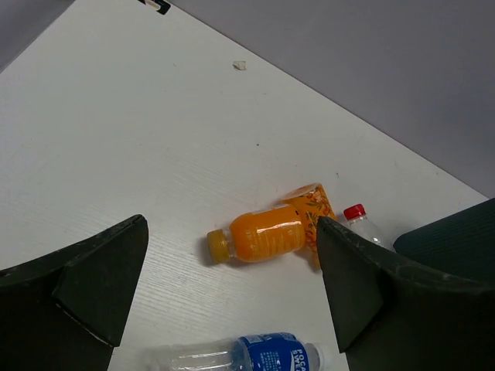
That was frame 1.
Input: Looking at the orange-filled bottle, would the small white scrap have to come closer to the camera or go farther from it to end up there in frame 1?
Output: Closer.
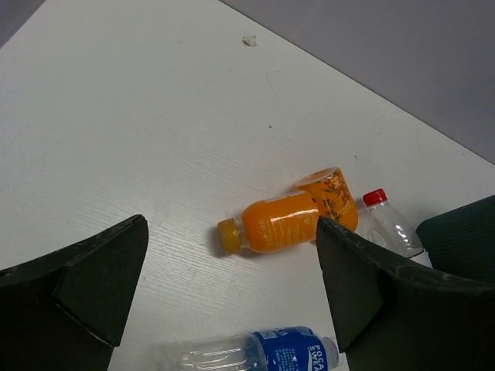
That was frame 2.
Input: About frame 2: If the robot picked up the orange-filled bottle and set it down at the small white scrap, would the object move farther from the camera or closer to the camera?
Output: Farther.
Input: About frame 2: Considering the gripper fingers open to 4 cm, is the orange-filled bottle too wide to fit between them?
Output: Yes.
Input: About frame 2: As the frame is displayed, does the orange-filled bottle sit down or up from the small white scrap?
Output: Down.
